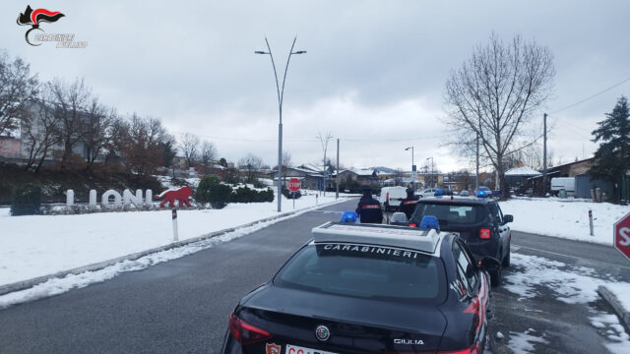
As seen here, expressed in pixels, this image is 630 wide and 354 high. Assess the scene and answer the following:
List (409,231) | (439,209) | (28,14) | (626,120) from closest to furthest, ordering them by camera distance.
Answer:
1. (409,231)
2. (439,209)
3. (28,14)
4. (626,120)

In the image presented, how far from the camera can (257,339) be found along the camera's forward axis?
2.31m

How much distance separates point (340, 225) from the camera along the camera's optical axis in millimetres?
3611

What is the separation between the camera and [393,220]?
225 inches

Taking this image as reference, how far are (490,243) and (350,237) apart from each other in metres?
4.67

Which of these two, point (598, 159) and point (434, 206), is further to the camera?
point (598, 159)

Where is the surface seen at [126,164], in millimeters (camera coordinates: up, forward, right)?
(1447, 45031, -22164)

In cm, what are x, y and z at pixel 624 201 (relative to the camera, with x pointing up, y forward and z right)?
(-136, 2159, 1745)

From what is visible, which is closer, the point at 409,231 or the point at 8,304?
the point at 409,231

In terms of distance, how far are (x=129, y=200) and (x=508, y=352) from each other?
25.6 m

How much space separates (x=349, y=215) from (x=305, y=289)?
2.11 meters

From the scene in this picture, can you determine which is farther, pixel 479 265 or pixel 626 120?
pixel 626 120

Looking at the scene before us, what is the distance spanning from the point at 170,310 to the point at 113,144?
4507cm

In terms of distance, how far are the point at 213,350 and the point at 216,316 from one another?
1.15 metres

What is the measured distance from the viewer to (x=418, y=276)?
8.87 ft

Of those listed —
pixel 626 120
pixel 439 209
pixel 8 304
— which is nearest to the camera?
pixel 8 304

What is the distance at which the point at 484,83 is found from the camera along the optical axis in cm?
3094

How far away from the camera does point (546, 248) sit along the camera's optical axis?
40.2 ft

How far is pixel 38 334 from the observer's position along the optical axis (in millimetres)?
4414

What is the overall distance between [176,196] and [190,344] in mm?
23161

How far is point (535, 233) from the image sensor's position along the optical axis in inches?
682

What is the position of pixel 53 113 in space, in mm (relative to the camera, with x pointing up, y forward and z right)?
(6356, 38344, -26165)

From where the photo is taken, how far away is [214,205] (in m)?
26.8
